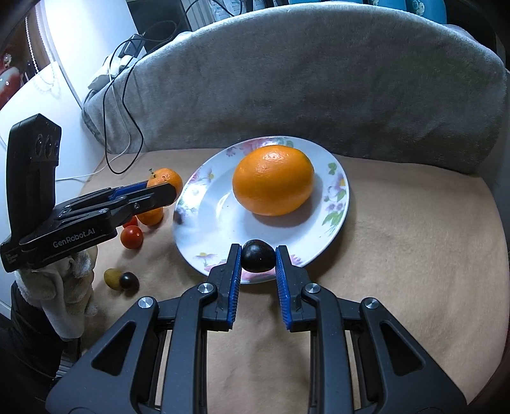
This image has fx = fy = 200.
### Pick the farther one: the large orange or the small dark plum-like fruit at pixel (258,255). Answer in a sentence.
The large orange is the farther one.

### Compute the depth of the yellow-green fruit at pixel (112,278) in camera coordinates. In inches, please. Tell me briefly.
Maybe 6.8 inches.

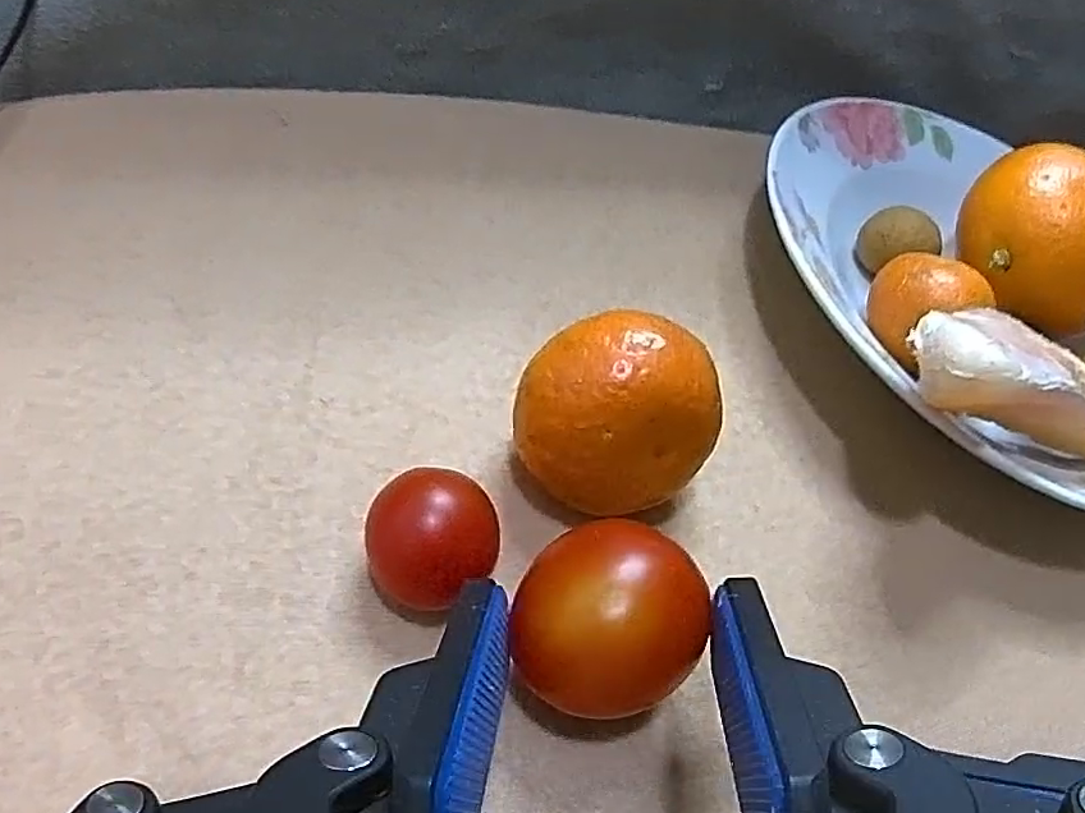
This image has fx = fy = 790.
### Pick the farther one: the large red tomato at pixel (608,616) or the plate. Answer in a sentence.
The plate is the farther one.

### Compute the depth of the mandarin in camera coordinates. In inches, please. Tell me briefly.
Maybe 5.5 inches.

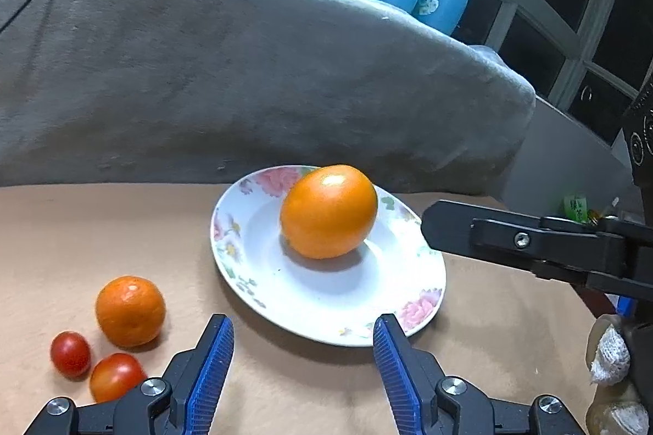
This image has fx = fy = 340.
### Compute the depth of the large orange in camera coordinates. In inches, please. Tell me briefly.
Maybe 8.8 inches.

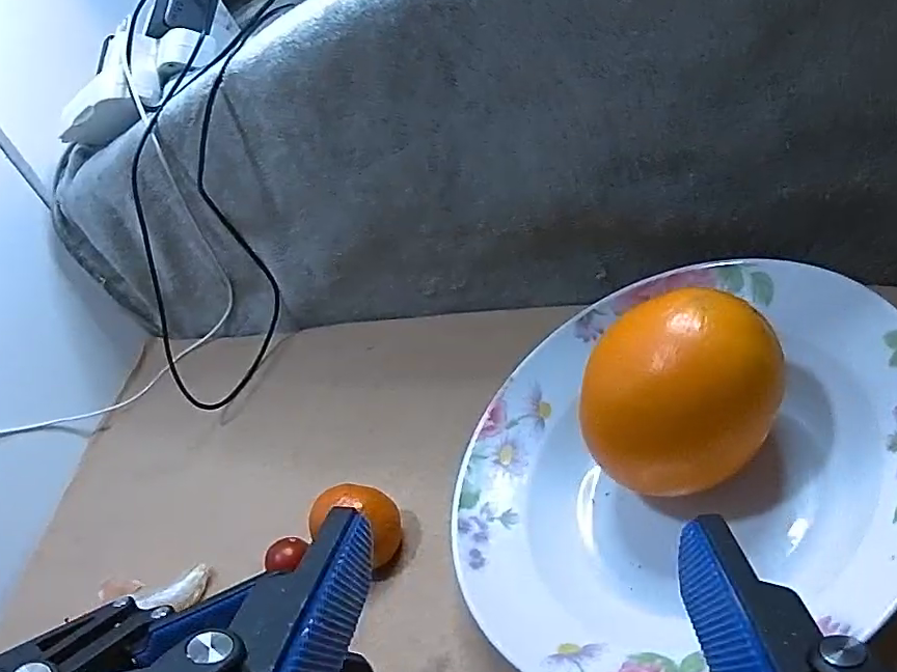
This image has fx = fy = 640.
### Compute the depth of the large orange in camera coordinates. In inches, please. Tell me briefly.
Maybe 7.1 inches.

